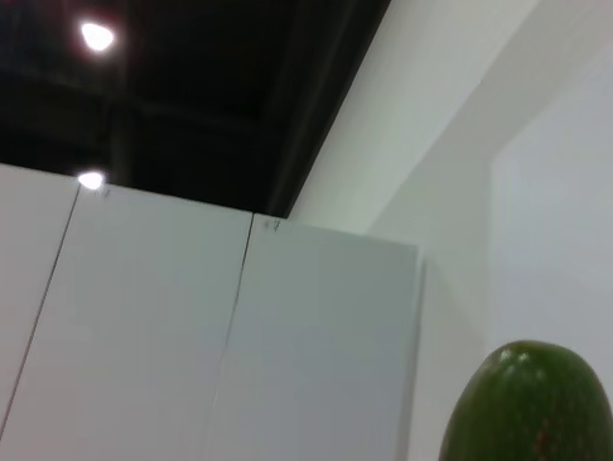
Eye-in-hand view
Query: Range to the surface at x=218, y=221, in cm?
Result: 158 centimeters
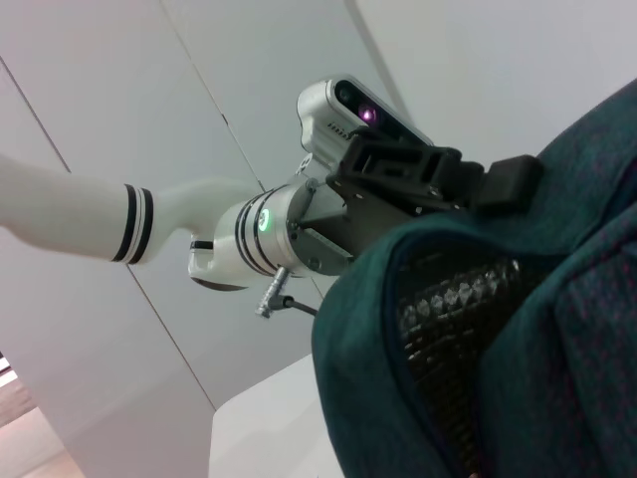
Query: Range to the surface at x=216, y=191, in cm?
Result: 44 centimeters
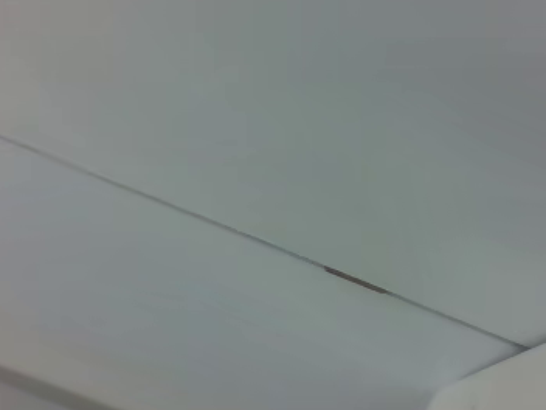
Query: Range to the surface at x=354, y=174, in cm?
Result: 46 centimeters
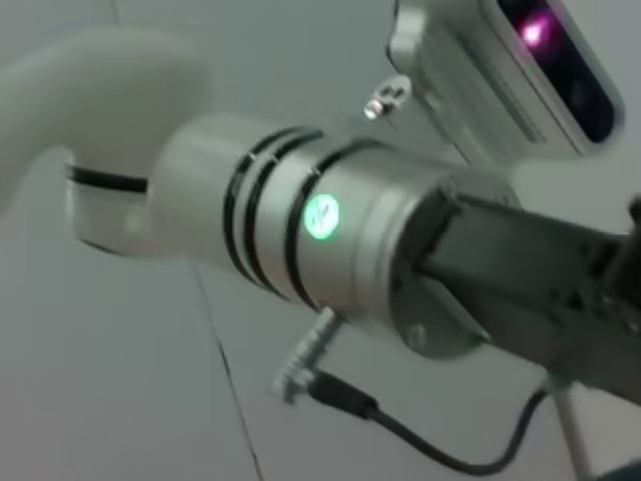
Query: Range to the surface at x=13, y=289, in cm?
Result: 136 centimeters
